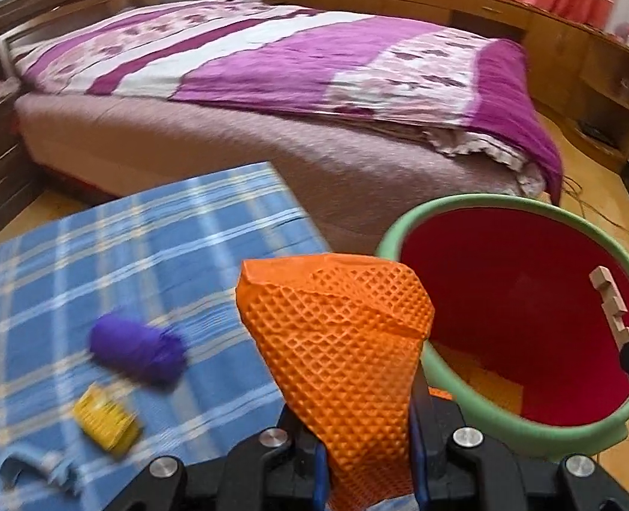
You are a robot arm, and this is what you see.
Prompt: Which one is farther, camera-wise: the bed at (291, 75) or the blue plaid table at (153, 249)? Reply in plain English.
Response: I think the bed.

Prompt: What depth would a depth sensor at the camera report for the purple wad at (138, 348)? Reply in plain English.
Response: The depth is 20.6 cm.

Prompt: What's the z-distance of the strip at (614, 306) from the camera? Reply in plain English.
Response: Roughly 16.0 cm from the viewpoint.

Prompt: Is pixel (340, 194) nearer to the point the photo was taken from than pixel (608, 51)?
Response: yes

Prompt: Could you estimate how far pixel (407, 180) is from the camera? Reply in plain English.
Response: Estimated at 62.4 cm.

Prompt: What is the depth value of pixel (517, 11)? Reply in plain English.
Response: It's about 197.1 cm away.

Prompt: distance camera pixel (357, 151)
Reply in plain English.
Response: It's about 65.9 cm away.

